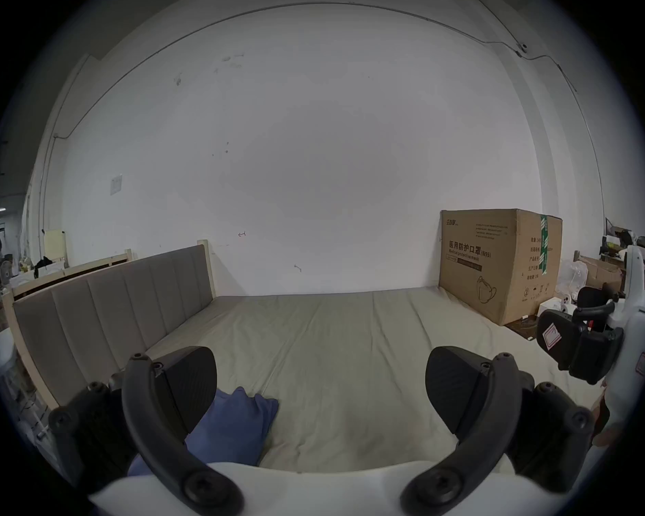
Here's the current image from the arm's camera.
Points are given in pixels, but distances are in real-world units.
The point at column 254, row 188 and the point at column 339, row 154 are 538 mm apart.
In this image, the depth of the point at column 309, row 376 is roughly 484 mm.
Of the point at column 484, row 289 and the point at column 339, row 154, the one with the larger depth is the point at column 339, row 154.
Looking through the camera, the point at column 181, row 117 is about 943 mm away.
